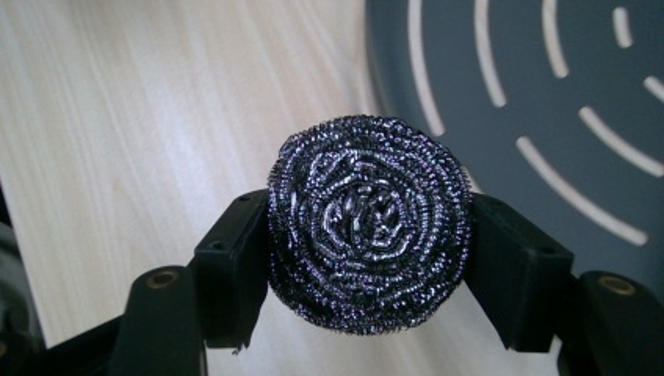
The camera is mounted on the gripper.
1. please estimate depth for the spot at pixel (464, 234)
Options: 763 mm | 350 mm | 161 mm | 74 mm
74 mm
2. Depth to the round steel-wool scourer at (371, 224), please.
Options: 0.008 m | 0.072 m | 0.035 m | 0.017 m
0.072 m
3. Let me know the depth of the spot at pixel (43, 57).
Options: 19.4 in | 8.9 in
8.9 in
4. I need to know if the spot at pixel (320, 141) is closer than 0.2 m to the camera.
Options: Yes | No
Yes
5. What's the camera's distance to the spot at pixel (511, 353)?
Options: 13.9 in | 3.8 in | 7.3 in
7.3 in
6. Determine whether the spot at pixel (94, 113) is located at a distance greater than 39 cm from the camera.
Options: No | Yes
No
